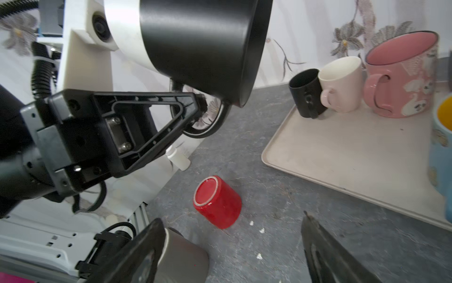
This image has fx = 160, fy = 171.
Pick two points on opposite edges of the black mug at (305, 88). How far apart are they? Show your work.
Actual size ~ 13.4 cm
Opposite edges: (302, 71), (312, 118)
Apparent size = sqrt((312 - 302)**2 + (118 - 71)**2) = 48 px
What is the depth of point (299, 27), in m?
0.54
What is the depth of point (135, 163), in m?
0.13
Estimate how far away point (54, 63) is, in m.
0.14
